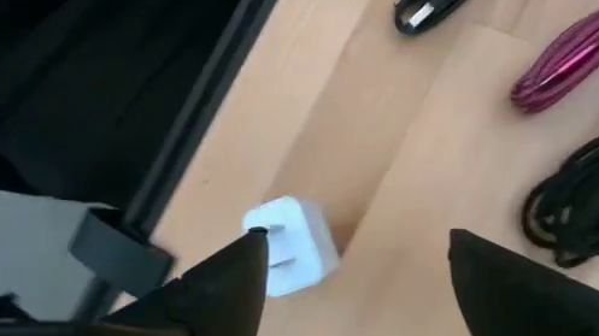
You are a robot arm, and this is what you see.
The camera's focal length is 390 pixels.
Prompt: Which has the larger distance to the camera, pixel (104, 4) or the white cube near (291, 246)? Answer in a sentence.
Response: Ranking pixel (104, 4) and the white cube near (291, 246) by depth, the farther comes out as pixel (104, 4).

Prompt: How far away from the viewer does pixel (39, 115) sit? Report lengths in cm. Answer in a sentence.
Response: The estimated depth of pixel (39, 115) from the camera is 23.0 centimeters.

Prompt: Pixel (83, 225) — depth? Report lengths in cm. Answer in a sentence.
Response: The range from the camera to pixel (83, 225) is 20.1 centimeters.

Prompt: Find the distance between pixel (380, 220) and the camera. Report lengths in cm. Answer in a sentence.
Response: Pixel (380, 220) has a depth from the camera of 16.9 centimeters.

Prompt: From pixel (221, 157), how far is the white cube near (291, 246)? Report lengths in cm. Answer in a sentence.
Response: Pixel (221, 157) and the white cube near (291, 246) are 7.2 centimeters apart.

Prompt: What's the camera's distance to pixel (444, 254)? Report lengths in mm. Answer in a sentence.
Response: From the viewpoint of this photo, pixel (444, 254) is 161 millimeters away.

